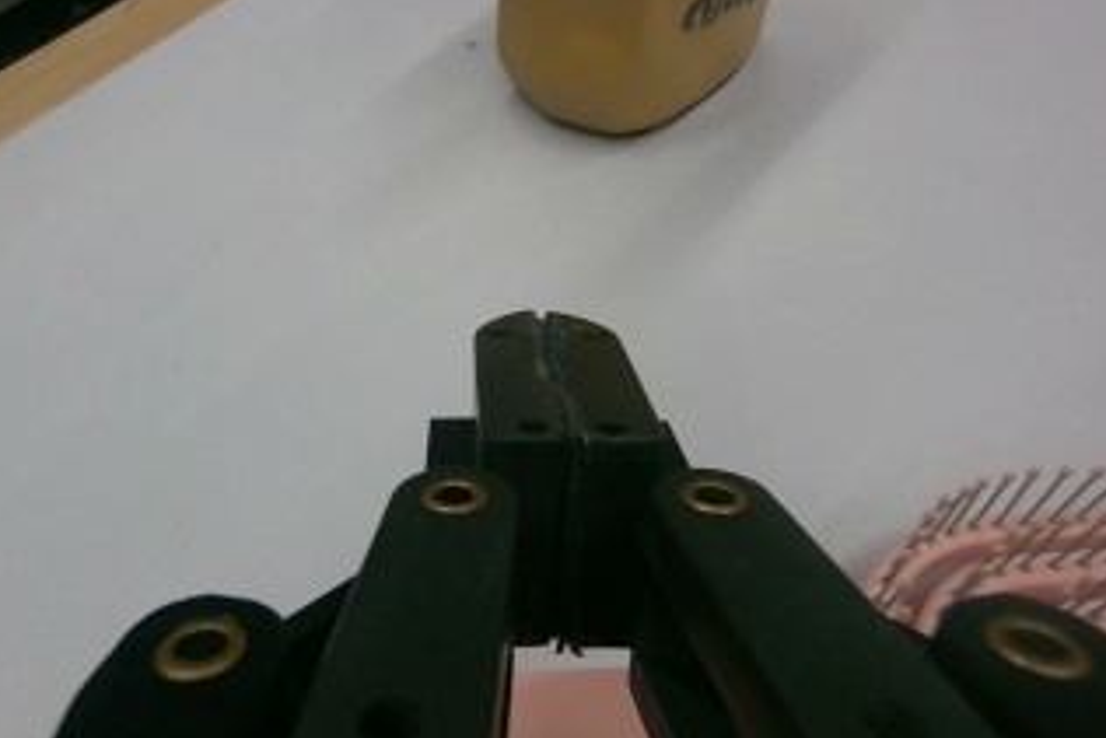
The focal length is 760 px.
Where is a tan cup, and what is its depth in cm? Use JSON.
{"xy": [617, 54], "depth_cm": 20.5}
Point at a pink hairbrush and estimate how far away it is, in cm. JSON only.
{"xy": [1100, 540], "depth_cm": 13.7}
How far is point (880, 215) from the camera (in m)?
0.196
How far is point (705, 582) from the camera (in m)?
0.066
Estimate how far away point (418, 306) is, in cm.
20.3
